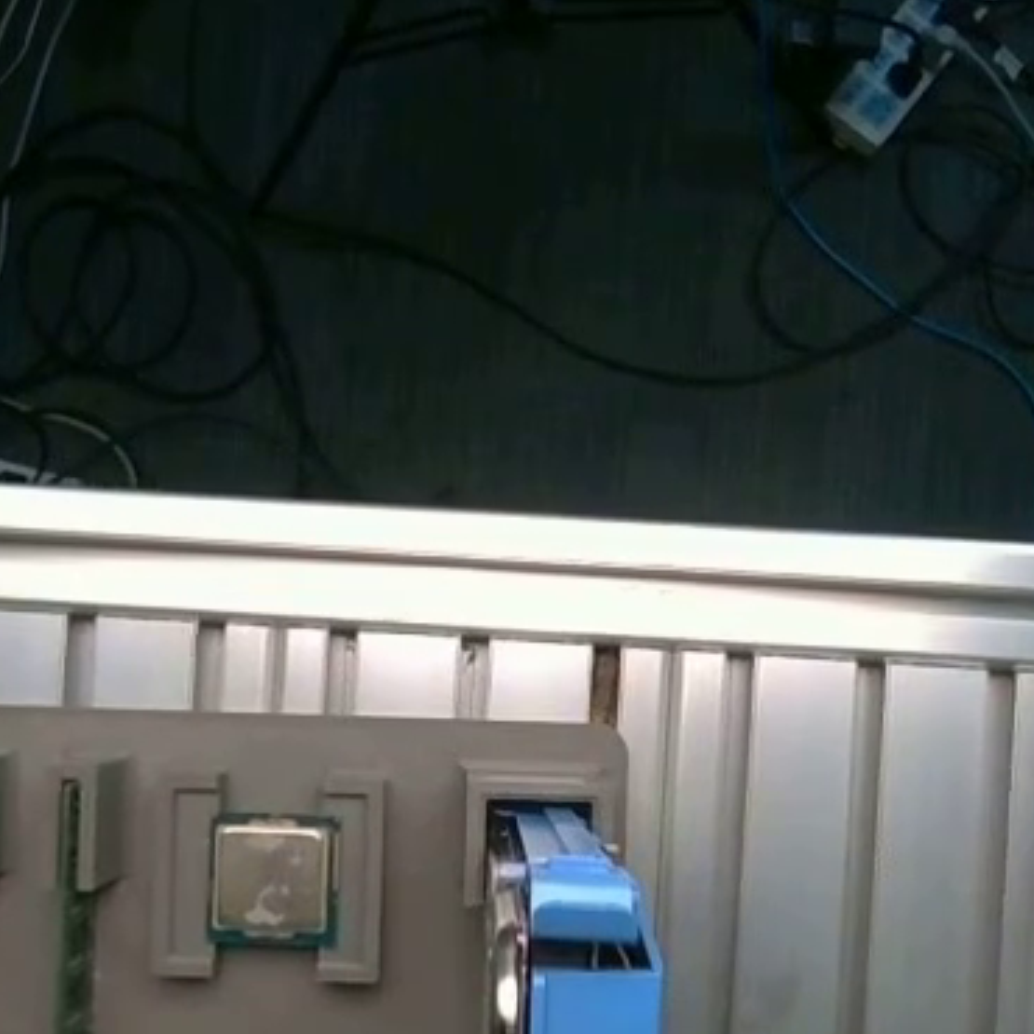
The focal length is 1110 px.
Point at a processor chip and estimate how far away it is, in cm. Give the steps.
Position in the image: (269, 878)
Edges: (274, 945), (278, 814)
Span in the image = sqrt((278 - 274)**2 + (945 - 814)**2) = 131 px
True span ~ 3.7 cm
Depth = focal length * true span / span in the image = 1110 * 3.7 / 131 = 31.4 cm
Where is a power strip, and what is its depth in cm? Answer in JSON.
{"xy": [890, 85], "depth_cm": 113.3}
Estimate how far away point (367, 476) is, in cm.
116.8
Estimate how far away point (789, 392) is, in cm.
116.2
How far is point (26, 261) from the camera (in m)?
1.181
